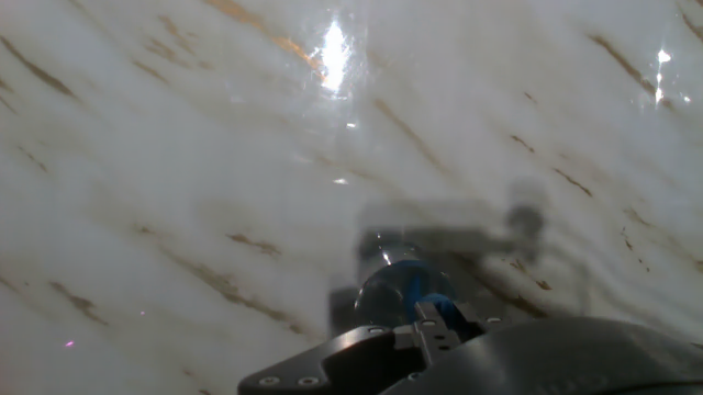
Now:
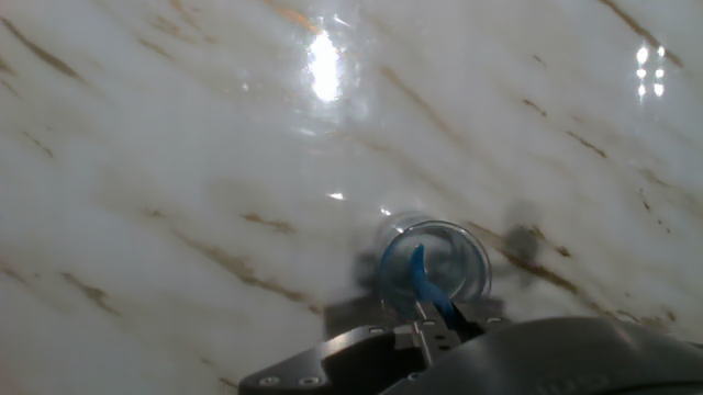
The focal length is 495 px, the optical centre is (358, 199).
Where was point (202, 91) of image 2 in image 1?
[195, 114]
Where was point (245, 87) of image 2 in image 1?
[238, 112]
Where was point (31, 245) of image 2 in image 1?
[24, 255]
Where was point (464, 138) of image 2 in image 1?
[451, 171]
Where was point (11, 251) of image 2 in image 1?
[5, 261]
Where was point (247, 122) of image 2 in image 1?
[238, 145]
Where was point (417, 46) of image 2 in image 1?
[409, 78]
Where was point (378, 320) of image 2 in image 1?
hidden
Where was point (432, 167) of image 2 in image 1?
[418, 197]
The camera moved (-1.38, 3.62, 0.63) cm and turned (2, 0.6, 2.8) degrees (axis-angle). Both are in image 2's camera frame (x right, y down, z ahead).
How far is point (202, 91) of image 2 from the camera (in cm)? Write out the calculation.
Match in image 1: (195, 114)
Lens distortion: small
Corrected for the turn = (195, 114) rotated by (-2, -0.6, -2.8) degrees = (187, 140)
Disparity in y = 140 - 91 = 49 px
Pixels from centre = 140 - 199 = -59 px
Depth = (focal length * move down - pixels from centre * move ahead) / disparity = (495 * 3.62 - (-59) * 0.63) / 49 = (1791.9 - (-37.17)) / 49 = 1829.07 / 49 = 37.3 cm
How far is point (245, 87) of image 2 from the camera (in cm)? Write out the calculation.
Match in image 1: (238, 112)
Lens distortion: small
Corrected for the turn = (238, 112) rotated by (-2, -0.6, -2.8) degrees = (229, 136)
Disparity in y = 136 - 87 = 49 px
Pixels from centre = 136 - 199 = -63 px
Depth = (focal length * move down - pixels from centre * move ahead) / disparity = (495 * 3.62 - (-63) * 0.63) / 49 = (1791.9 - (-39.69)) / 49 = 1831.59 / 49 = 37.4 cm
